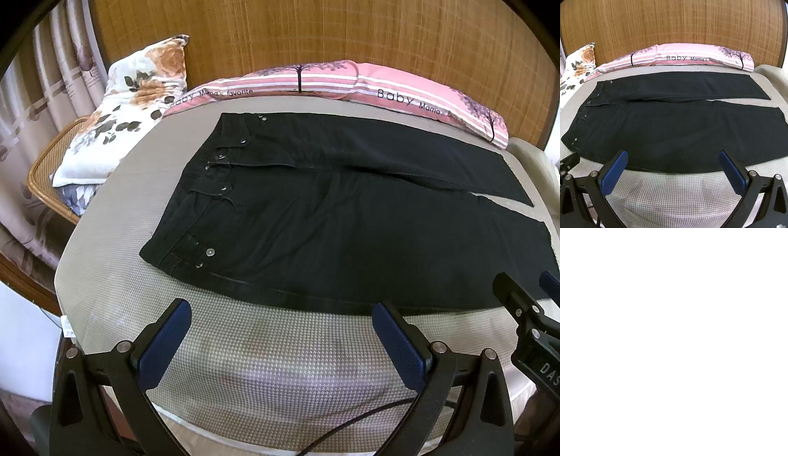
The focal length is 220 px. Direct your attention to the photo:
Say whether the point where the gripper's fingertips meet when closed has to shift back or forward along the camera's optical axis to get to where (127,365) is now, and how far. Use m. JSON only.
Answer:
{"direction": "back", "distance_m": 0.078}

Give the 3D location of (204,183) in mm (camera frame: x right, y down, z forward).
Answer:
(-107, -75, 284)

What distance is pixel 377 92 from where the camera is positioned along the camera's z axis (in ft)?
1.286

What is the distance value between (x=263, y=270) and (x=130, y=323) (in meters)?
0.175

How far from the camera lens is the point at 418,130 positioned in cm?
37.1

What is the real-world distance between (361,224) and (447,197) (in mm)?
171

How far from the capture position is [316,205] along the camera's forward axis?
10.08 inches

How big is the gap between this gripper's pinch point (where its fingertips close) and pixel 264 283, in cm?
7.8

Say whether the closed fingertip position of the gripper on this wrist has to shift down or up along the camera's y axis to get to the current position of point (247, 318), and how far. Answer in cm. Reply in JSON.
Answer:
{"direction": "down", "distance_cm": 4.2}

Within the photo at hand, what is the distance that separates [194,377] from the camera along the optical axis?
0.162m

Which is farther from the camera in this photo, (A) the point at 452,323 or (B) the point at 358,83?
(B) the point at 358,83

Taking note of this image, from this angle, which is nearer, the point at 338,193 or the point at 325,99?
the point at 338,193

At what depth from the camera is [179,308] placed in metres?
0.096

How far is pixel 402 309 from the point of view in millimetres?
182

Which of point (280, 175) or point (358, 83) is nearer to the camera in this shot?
point (280, 175)

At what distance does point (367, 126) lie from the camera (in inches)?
14.47

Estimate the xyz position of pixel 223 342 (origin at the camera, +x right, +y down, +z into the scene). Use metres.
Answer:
(-0.054, 0.099, 0.181)

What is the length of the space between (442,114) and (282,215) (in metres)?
0.526

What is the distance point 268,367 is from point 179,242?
0.167 m

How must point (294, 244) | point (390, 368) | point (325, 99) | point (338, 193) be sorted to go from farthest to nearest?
point (325, 99) → point (338, 193) → point (294, 244) → point (390, 368)

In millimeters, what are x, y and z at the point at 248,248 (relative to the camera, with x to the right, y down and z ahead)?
(-36, 12, 227)

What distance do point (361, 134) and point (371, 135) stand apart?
0.073 feet

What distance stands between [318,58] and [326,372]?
0.756 meters

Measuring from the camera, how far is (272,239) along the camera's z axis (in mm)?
232

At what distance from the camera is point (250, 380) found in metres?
0.161

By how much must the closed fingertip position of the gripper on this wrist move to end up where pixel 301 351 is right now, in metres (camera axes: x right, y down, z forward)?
(0.018, 0.067, 0.042)

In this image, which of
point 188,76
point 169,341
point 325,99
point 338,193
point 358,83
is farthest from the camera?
point 188,76
